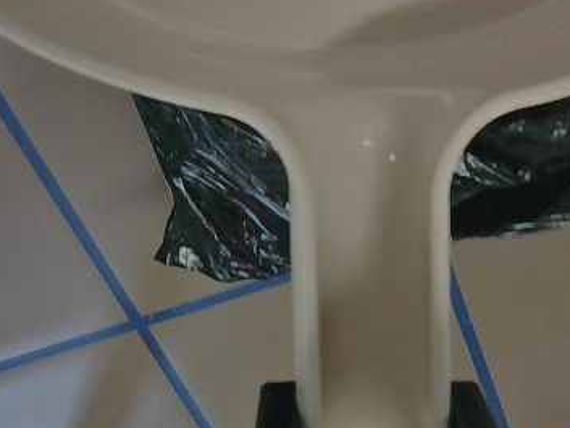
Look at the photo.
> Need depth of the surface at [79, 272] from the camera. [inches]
Approximately 22.2 inches.
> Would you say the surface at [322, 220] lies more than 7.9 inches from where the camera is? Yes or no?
No
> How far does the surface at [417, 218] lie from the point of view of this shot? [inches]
That's 5.7 inches.
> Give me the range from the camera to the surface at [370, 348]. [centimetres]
I'd estimate 14.4 centimetres.
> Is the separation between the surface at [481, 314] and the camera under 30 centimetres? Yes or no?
No
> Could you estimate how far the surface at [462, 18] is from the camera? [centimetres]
20.0 centimetres from the camera.
